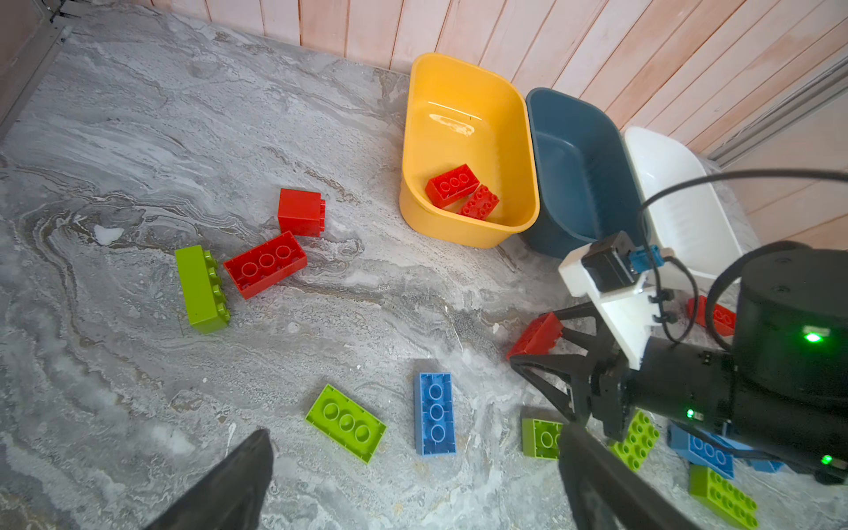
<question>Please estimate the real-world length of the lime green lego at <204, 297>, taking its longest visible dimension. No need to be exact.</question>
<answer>about 69mm</answer>
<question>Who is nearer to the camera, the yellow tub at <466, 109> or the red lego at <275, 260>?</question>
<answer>the red lego</answer>
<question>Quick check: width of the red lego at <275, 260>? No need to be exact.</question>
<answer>about 37mm</answer>
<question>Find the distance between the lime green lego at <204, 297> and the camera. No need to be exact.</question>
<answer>about 239mm</answer>
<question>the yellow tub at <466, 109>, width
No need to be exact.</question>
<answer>about 166mm</answer>
